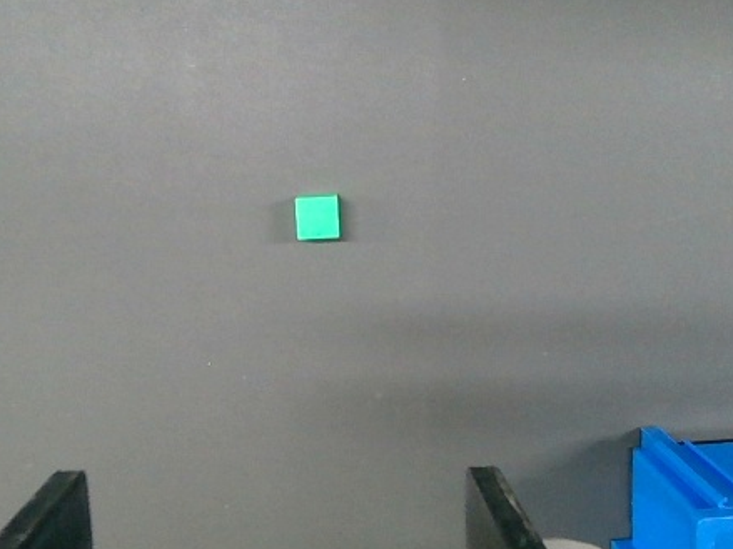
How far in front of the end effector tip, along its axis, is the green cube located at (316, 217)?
39.5 cm.
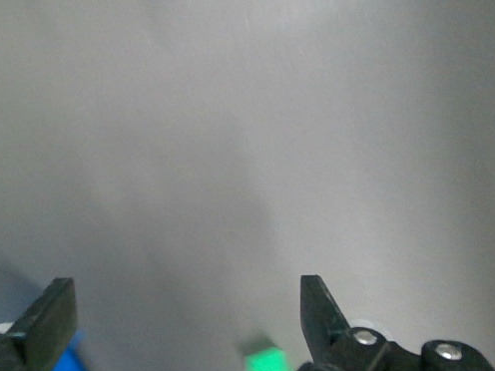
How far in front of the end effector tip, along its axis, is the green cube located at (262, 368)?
21.7 cm.
